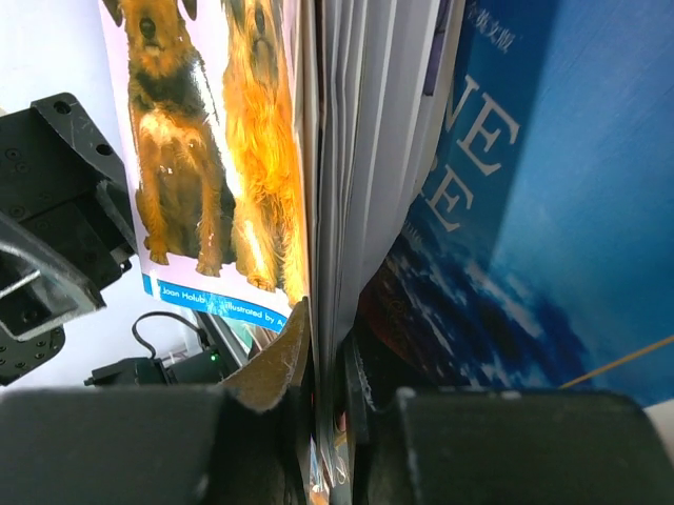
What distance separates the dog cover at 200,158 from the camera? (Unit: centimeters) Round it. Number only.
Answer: 16
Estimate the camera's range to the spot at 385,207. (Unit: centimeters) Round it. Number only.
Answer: 11
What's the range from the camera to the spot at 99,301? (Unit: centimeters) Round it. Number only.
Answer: 17
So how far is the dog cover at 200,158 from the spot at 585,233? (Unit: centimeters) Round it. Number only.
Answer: 14
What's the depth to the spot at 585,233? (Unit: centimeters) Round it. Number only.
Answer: 7
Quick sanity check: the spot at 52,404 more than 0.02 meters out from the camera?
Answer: yes
